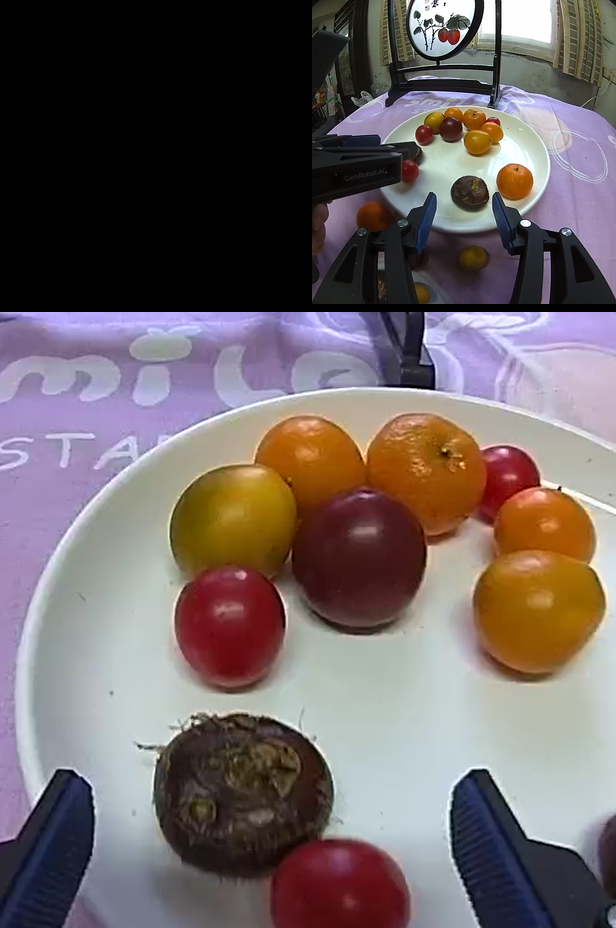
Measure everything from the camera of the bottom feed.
Operator: More than 2.3 cm wide: is that true of the brown chestnut seen at (x=242, y=791)?
Robot: Yes.
Operator: What's the depth of the red tomato seen at (x=340, y=903) in this frame in centimetres?
Robot: Looks like 13.1 cm.
